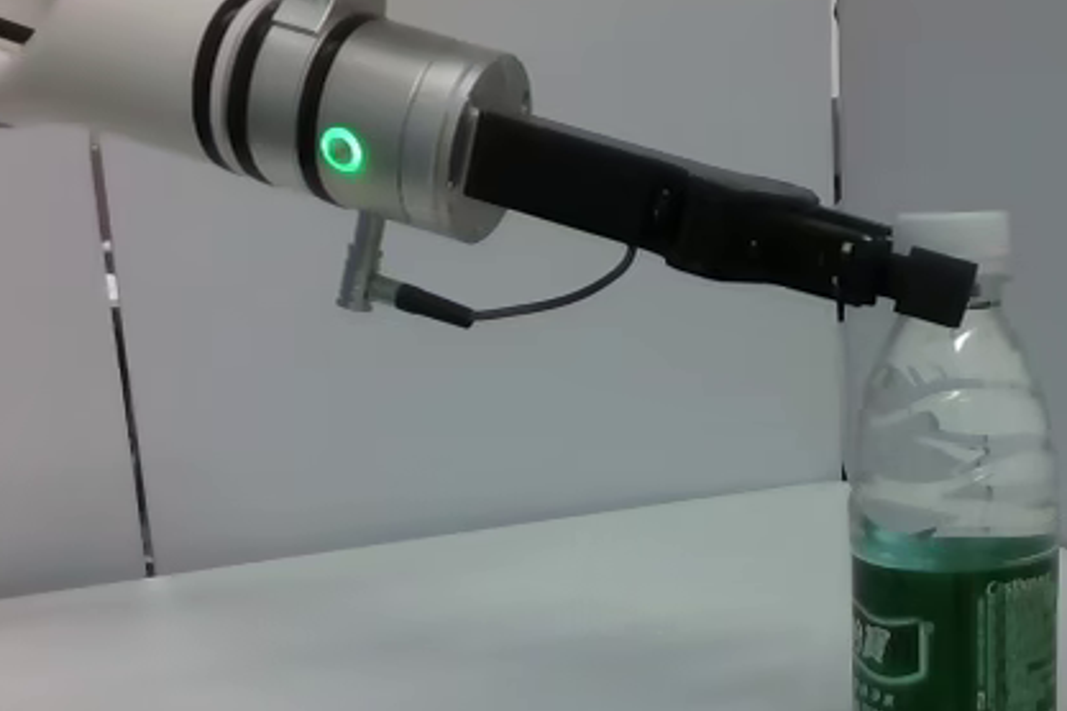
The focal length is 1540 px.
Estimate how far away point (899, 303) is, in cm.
41.3
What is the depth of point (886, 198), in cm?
87.1
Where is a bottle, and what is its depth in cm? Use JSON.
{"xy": [950, 446], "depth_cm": 41.6}
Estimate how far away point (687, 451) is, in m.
0.908
